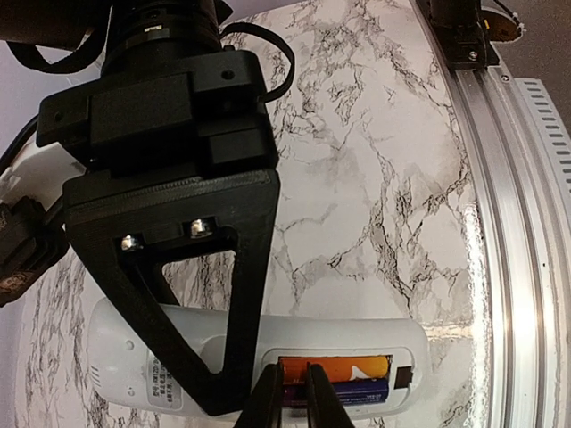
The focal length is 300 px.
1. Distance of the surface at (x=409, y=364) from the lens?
4.0 inches
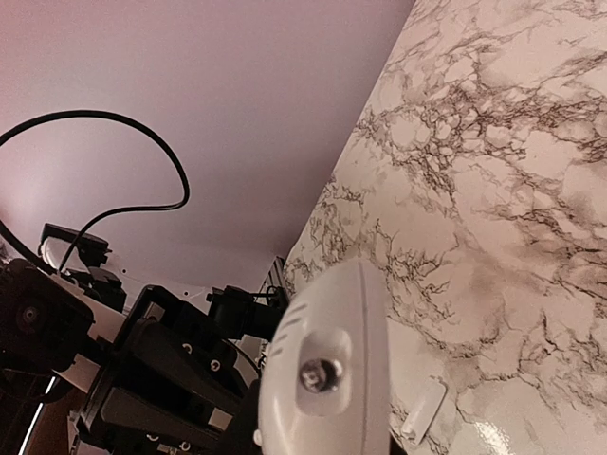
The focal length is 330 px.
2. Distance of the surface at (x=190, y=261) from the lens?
29.6 inches
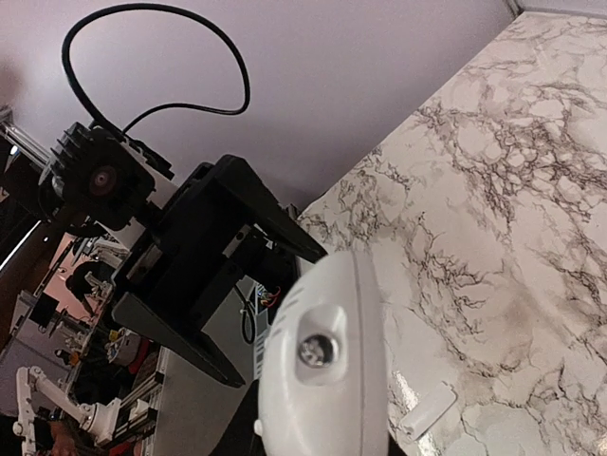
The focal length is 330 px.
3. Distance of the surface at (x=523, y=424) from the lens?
7.2 inches
